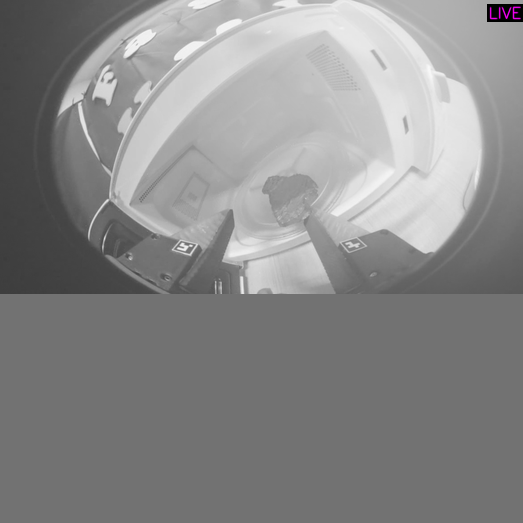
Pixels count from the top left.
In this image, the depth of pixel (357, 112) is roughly 12.9 cm.
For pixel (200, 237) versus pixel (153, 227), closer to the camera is pixel (200, 237).
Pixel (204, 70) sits 7.7 cm from the camera.
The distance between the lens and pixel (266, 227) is 19.1 cm.
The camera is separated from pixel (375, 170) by 13.8 cm.
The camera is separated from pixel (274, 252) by 16.3 cm.
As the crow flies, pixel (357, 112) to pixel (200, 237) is 20.2 cm.
